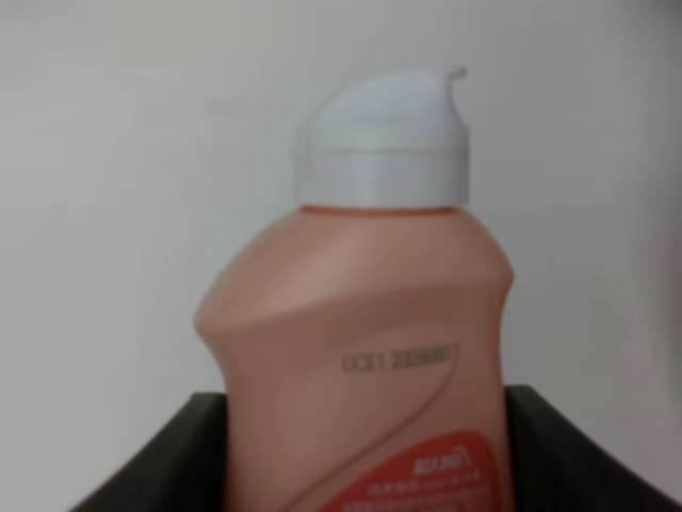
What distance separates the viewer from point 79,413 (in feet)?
0.79

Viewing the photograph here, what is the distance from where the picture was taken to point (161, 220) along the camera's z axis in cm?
23.8

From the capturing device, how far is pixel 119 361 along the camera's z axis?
9.46 inches

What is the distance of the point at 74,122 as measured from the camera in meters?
0.23

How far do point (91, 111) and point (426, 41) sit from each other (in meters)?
0.13

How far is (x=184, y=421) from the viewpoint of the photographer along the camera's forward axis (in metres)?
0.11

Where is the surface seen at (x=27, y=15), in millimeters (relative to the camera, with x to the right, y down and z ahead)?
(-109, -86, 226)

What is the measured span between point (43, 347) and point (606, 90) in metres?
0.24

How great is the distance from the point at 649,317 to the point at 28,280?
9.55 inches

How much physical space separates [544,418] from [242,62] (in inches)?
7.02

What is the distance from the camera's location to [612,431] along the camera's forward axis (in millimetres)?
269

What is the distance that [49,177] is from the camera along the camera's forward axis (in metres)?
0.23

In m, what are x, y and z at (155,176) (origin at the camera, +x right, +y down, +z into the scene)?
(-0.068, -0.031, 0.237)

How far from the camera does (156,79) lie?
23.4 cm
